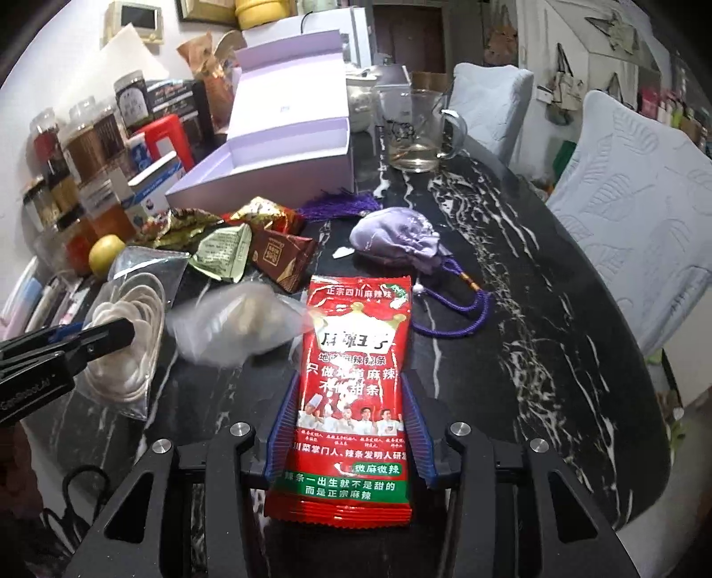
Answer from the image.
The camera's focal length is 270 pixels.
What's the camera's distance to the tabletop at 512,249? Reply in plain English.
Looks like 21.0 cm.
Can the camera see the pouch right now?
Yes.
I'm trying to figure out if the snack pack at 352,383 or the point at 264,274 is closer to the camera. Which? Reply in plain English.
It looks like the snack pack at 352,383 is nearer.
